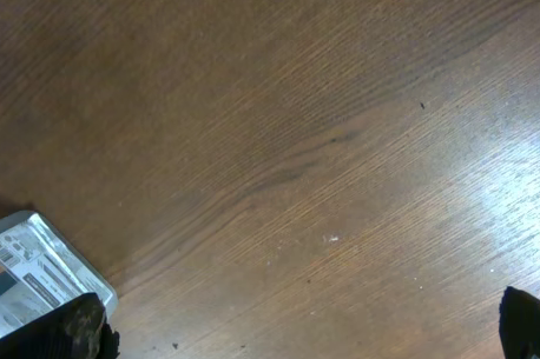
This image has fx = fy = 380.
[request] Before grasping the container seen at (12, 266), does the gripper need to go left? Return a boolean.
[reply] true
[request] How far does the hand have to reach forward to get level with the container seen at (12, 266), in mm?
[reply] around 134 millimetres
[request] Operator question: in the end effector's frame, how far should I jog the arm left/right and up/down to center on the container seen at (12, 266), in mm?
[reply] left by 187 millimetres, down by 91 millimetres
